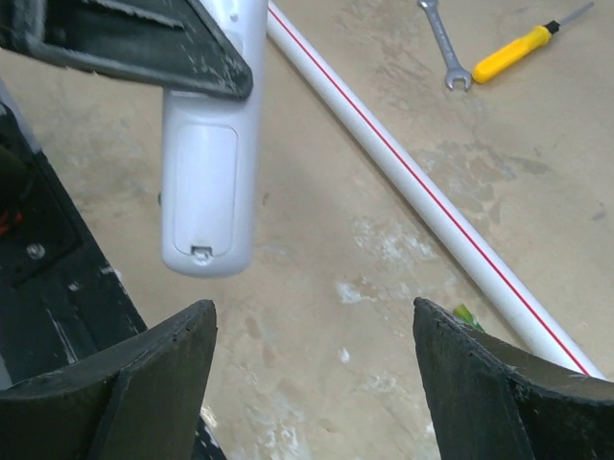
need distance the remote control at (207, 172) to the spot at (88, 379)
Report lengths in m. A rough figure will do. roughly 0.13 m
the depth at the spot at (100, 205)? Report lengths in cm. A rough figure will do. Roughly 39 cm.
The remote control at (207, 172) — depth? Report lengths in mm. About 190 mm.
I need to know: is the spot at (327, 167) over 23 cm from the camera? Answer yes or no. Yes
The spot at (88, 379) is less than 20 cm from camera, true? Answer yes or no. Yes
